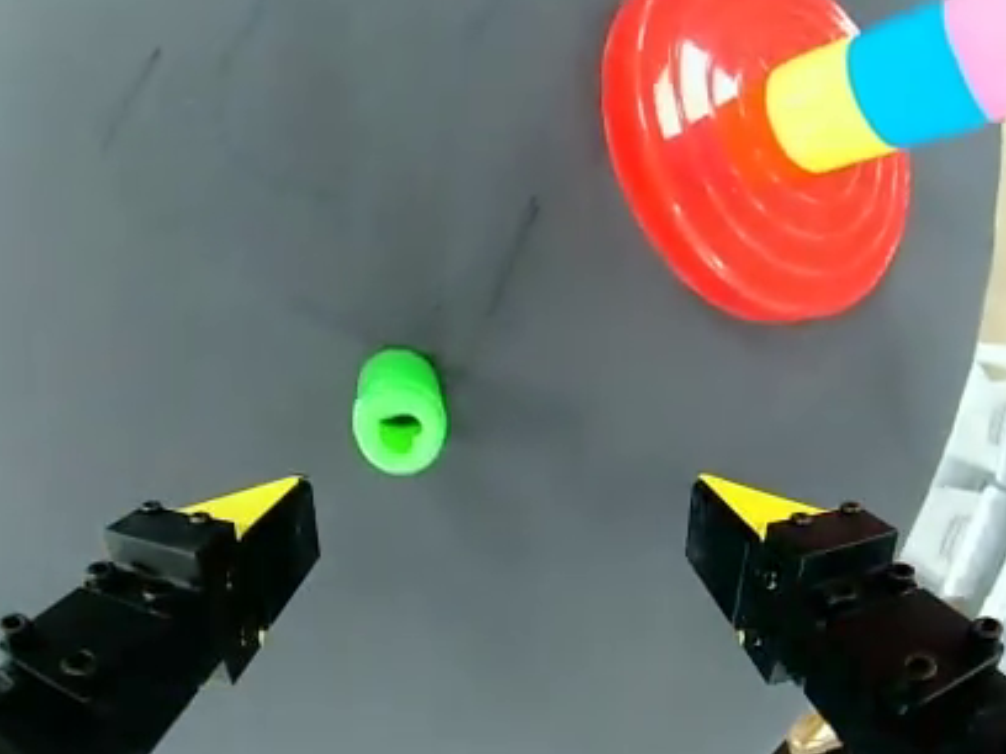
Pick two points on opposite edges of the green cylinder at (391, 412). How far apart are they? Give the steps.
Actual span ≈ 2.4 cm
Edge pixels: (351, 412), (447, 412)
Apparent span = 447 - 351 = 96 px
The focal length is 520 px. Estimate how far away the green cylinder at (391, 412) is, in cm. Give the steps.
Depth = focal length * actual span / apparent span = 520 * 2.4 / 96 = 13.0 cm
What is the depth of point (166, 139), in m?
0.156
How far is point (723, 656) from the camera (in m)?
0.214
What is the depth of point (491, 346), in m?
0.184
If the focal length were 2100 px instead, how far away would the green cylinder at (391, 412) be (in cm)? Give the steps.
Depth = focal length * actual span / apparent span = 2100 * 2.4 / 96 = 52.5 cm
